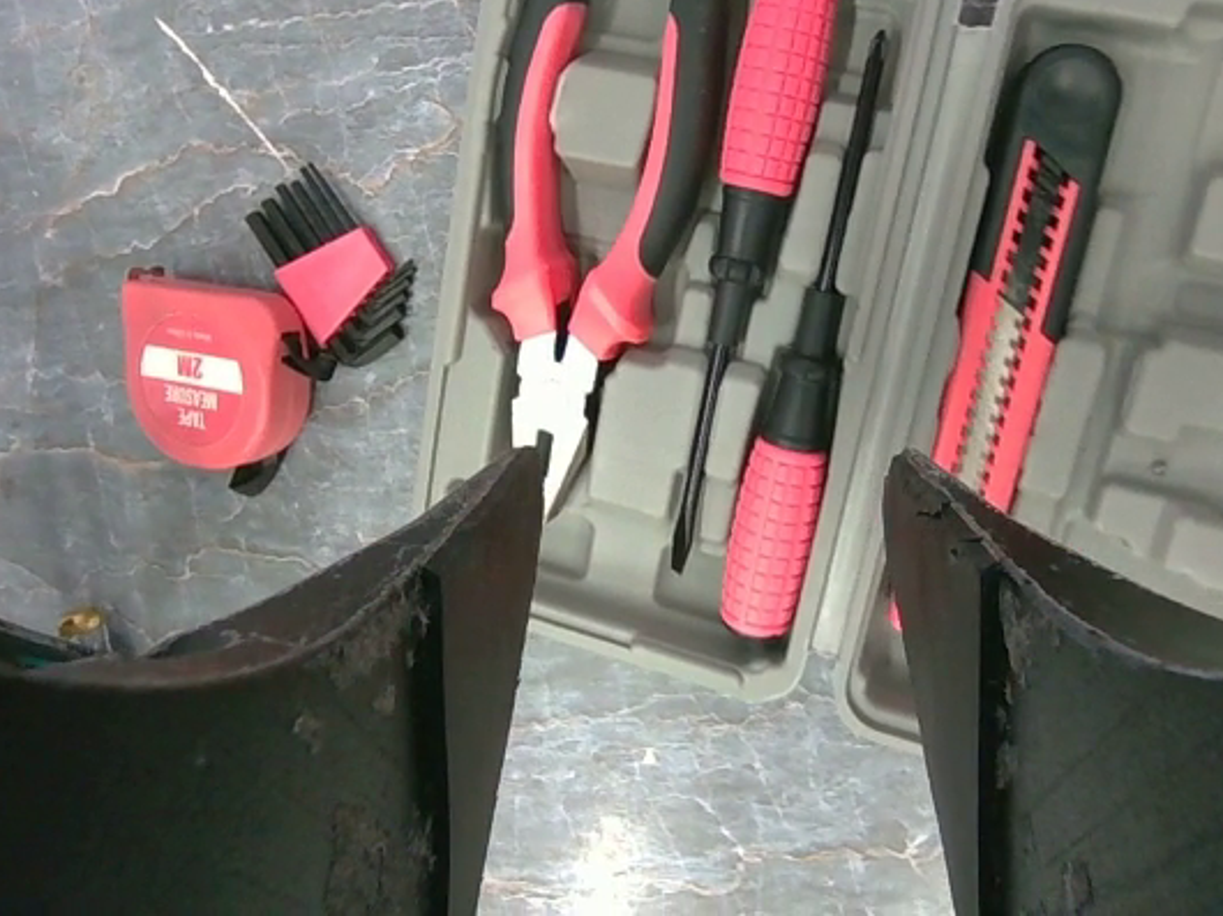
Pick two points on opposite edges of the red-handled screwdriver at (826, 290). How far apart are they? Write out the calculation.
Actual size ≈ 16.0 cm
Edge pixels: (749, 634), (885, 33)
Size in pixels = √((885 - 749)² + (634 - 33)²) = 616 px
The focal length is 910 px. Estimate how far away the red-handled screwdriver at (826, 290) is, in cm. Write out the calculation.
Distance = focal length · actual size / size in pixels = 910 · 16.0 / 616 = 23.6 cm
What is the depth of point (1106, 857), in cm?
7.0
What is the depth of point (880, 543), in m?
0.233
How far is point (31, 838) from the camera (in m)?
0.044
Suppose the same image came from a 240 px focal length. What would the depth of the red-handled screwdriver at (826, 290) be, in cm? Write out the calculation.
Distance = focal length · actual size / size in pixels = 240 · 16.0 / 616 = 6.2 cm
